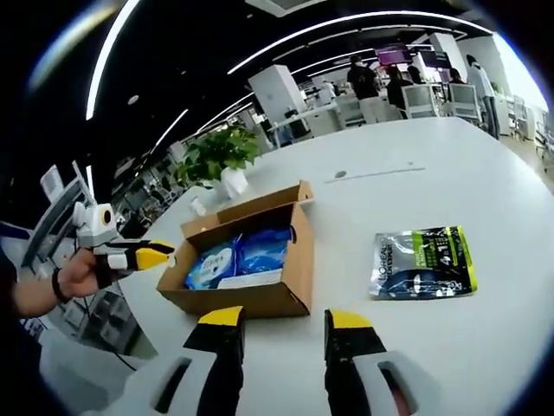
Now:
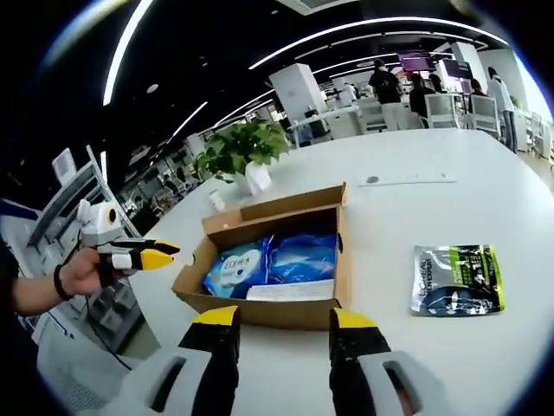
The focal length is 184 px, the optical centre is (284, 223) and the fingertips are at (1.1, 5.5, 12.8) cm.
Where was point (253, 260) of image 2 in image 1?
[226, 257]
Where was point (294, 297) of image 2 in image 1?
[254, 285]
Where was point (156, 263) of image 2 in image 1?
[151, 261]
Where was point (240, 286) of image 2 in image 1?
[214, 281]
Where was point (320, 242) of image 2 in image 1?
[280, 236]
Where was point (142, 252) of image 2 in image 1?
[137, 251]
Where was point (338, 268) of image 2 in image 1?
[288, 256]
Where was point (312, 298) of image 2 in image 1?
[265, 283]
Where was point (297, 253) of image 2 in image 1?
[261, 248]
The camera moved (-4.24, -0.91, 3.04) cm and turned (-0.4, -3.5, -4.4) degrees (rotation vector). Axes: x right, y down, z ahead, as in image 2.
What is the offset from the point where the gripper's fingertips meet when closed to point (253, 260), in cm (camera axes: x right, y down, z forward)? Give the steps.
Match in image 1: (226, 257)
Lens distortion: too large to triangulate
Estimated depth ≈ 31.5 cm
Right of the camera ≈ -5.4 cm
Down from the camera ≈ 6.5 cm
Offset = (right, down, depth) - fingertips = (-5.4, 6.5, 31.5) - (1.1, 5.5, 12.8) = (-6.5, 1.0, 18.7) cm
Between the fingers? no
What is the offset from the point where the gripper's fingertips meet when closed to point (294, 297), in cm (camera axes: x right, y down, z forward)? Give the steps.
Match in image 1: (254, 285)
Lens distortion: too large to triangulate
Estimated depth ≈ 19.8 cm
Right of the camera ≈ 1.2 cm
Down from the camera ≈ 8.5 cm
Offset = (right, down, depth) - fingertips = (1.2, 8.5, 19.8) - (1.1, 5.5, 12.8) = (0.1, 3.0, 7.0) cm
Between the fingers? no
